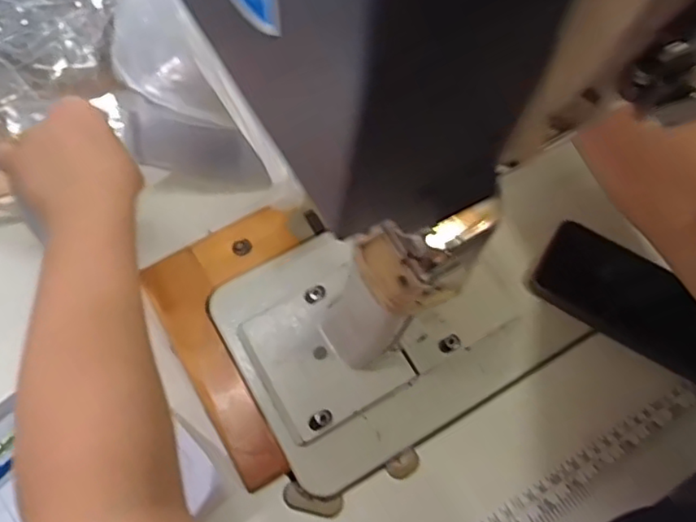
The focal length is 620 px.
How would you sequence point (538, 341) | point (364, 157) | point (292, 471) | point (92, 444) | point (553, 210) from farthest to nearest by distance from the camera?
point (553, 210) > point (538, 341) > point (292, 471) > point (92, 444) > point (364, 157)

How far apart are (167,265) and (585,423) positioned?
33.7 centimetres

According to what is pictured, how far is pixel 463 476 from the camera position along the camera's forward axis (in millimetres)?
447

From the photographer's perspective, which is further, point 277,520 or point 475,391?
point 475,391

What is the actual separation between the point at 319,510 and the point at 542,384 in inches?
7.42

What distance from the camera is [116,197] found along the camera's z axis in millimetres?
380

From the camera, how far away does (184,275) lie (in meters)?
0.487

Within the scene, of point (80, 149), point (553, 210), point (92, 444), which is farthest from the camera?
point (553, 210)

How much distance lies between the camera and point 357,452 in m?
0.448

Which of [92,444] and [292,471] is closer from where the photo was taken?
[92,444]

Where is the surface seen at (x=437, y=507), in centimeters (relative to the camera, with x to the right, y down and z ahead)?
(6.0, 16.7, 43.5)

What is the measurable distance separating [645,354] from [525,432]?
119 mm

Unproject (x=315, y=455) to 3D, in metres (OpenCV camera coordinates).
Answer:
(-0.023, 0.136, 0.443)

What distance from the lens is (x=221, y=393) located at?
0.460 m

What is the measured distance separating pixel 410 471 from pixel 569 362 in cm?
15.0

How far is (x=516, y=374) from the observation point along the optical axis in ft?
1.579

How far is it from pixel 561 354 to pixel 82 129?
389 mm

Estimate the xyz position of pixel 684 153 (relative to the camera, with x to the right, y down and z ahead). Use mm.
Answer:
(198, -64, 372)

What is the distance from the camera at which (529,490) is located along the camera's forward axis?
442 mm

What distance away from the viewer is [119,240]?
1.178 ft

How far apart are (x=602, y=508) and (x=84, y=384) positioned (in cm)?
34.6

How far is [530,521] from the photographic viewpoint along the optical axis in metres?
0.432

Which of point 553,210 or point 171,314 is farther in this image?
point 553,210
